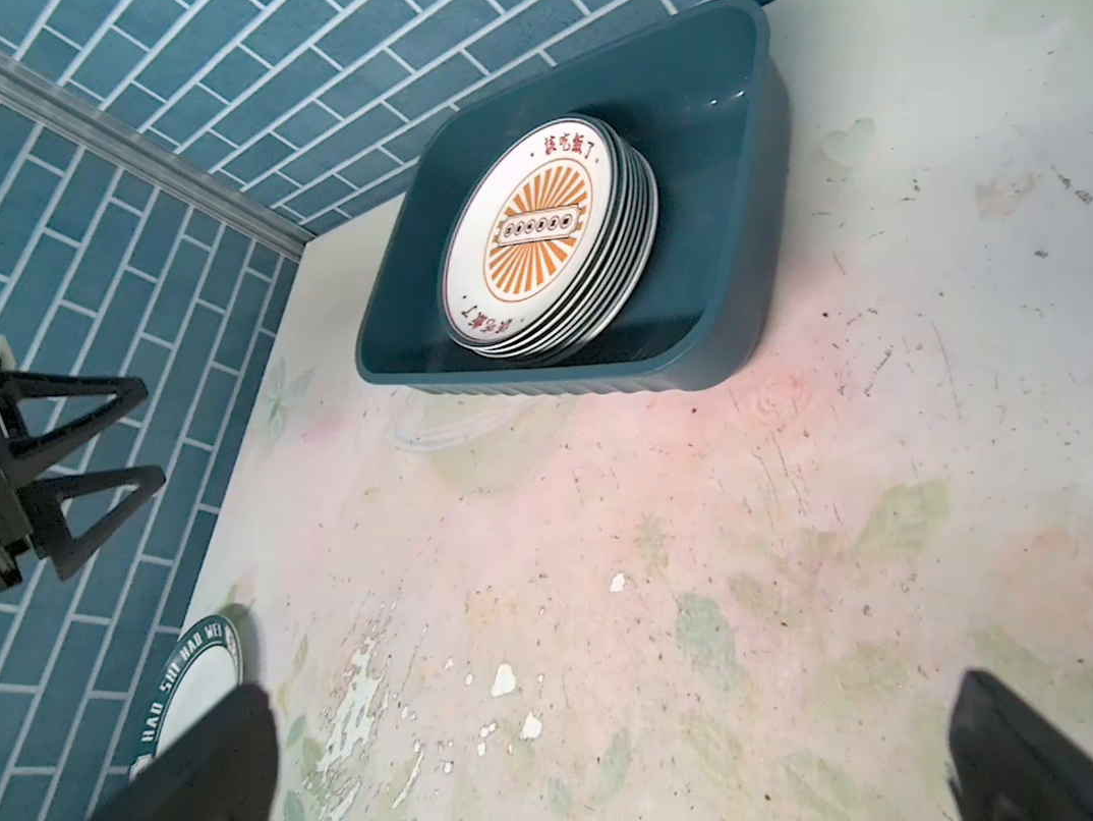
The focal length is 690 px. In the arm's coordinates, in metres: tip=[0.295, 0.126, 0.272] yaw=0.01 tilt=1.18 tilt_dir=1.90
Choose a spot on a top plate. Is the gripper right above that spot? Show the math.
Top plate: pixel (526, 233)
Going straight down, the gripper lands at: (1009, 779)
Gap right in the image ≈ -0.213 m
Gap up in the image ≈ 0.330 m
Image right, in the arm's axes = (cos(yaw), sin(yaw)) = (cos(0.01), sin(0.01)) = (1.000, 0.010)
Image up, in the arm's axes = (-sin(yaw), cos(yaw)) = (-0.010, 1.000)
Move = gap right * image right + gap up * image up = -0.213 * (1.000, 0.010) + 0.330 * (-0.010, 1.000) = (-0.216, 0.328) m
New position = tip + move = (0.295, 0.126) + (-0.216, 0.328) = (0.079, 0.454) m
Distance to move = sqrt((-0.216)^2 + 0.328^2) = 0.393 m
Lined up (within 0.02 m)? 0.393 >= 0.02, so no
